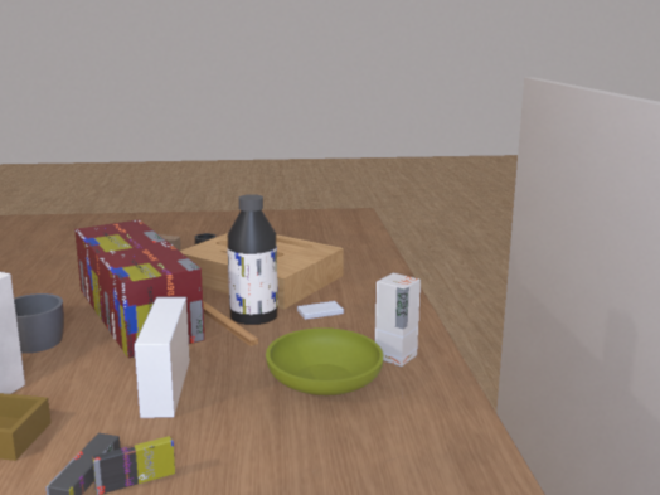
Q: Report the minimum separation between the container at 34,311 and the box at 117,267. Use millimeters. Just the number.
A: 47
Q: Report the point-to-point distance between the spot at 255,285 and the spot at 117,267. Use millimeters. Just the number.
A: 162
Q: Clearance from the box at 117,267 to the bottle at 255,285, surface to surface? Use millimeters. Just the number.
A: 51
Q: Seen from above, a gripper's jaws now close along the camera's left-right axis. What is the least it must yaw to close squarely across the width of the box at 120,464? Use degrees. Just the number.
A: 62
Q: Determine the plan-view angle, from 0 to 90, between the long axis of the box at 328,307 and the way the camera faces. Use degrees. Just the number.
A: 68
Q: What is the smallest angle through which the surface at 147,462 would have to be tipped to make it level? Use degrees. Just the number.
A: 90
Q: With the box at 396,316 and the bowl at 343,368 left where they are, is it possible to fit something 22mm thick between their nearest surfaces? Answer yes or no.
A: No.
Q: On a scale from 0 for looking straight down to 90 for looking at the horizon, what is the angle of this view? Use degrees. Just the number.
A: 72
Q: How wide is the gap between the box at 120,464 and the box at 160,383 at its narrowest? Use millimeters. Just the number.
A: 78
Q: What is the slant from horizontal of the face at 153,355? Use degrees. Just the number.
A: 90
